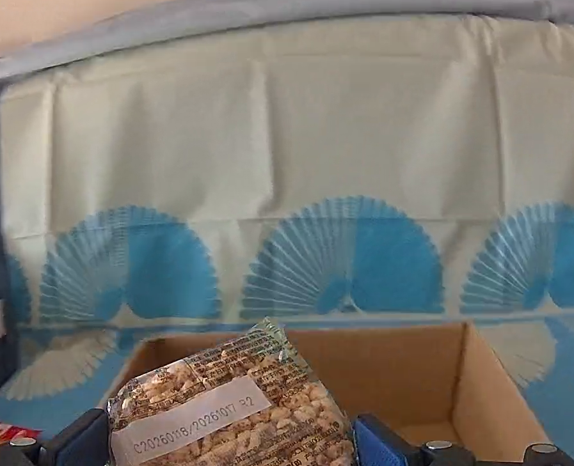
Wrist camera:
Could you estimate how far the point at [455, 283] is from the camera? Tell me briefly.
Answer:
61.7 centimetres.
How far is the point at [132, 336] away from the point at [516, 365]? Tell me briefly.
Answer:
Around 49.7 centimetres, point to point.
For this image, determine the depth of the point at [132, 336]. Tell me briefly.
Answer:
Around 60.9 centimetres.
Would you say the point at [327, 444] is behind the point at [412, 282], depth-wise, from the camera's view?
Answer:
No
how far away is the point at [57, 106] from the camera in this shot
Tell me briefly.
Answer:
61.9 centimetres or so.
